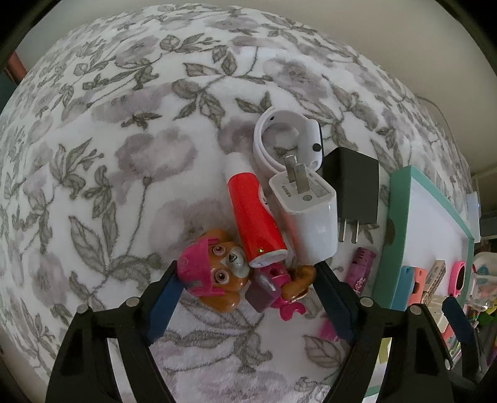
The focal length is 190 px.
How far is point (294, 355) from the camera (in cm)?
12.1
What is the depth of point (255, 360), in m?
0.116
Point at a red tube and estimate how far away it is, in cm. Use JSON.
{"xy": [264, 246], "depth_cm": 8.8}
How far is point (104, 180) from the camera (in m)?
0.119
